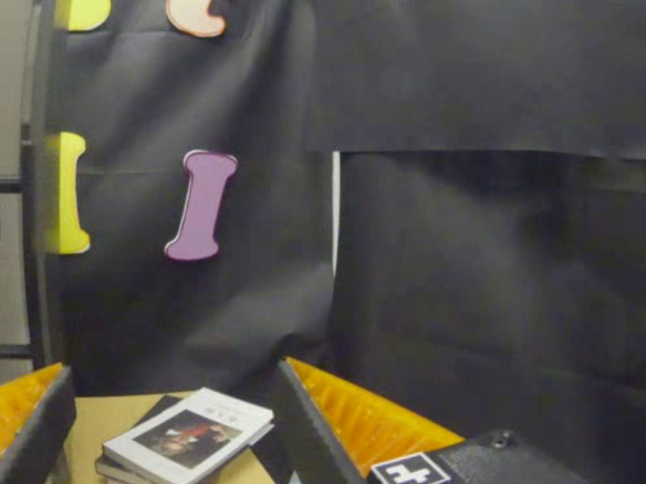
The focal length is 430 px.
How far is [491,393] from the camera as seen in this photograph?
2.599ft

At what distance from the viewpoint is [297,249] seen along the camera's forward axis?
1.139 meters

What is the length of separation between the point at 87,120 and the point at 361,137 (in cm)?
63.6

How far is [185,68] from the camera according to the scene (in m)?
0.893

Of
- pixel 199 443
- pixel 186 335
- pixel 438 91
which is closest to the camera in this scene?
pixel 199 443

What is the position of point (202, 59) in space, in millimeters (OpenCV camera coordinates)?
(-272, -518, 916)

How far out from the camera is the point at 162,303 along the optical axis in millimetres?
969

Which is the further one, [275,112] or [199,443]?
[275,112]

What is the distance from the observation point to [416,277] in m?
0.909

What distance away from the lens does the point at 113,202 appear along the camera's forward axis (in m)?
0.854

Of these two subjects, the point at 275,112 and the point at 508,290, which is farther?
the point at 275,112

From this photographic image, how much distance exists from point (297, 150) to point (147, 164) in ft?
1.325

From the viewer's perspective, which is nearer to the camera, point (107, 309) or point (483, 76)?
point (483, 76)

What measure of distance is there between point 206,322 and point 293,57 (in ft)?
2.753

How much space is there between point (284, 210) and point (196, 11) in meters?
0.637

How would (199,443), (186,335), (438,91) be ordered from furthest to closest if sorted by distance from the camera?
(186,335), (438,91), (199,443)

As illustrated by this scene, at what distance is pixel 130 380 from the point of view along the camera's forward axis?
3.174ft

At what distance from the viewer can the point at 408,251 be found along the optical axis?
0.918m

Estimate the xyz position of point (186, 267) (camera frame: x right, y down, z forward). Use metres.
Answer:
(-0.331, 0.074, 0.986)

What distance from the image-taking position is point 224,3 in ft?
2.990

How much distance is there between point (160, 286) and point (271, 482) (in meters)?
0.587

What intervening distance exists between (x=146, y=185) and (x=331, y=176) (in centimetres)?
52.0

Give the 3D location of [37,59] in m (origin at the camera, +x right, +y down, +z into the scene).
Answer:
(-0.245, -0.192, 0.276)
